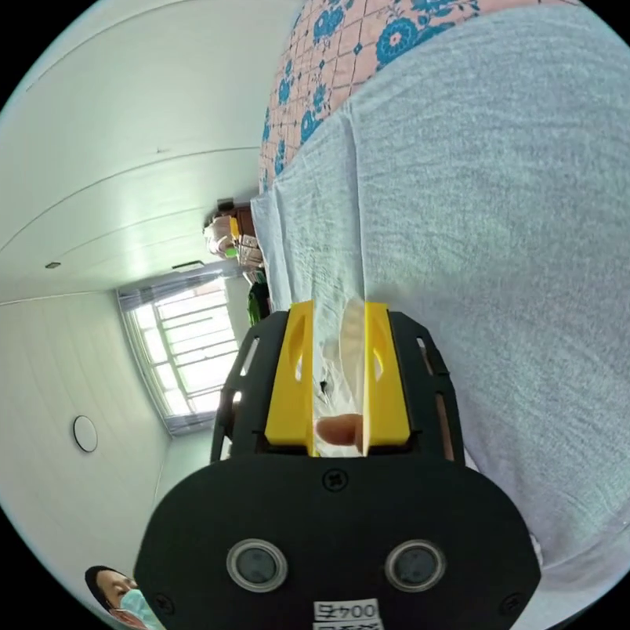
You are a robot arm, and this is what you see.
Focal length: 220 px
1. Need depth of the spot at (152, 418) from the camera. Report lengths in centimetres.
Roughly 316.9 cm.
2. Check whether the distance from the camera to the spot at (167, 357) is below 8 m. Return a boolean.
true
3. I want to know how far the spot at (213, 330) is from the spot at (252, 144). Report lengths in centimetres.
Around 347.7 cm, point to point.
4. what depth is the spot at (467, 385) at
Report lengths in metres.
Roughly 0.132 m.
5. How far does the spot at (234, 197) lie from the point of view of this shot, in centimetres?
The depth is 111.2 cm.
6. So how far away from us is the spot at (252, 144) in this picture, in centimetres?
Close to 65.9 cm.
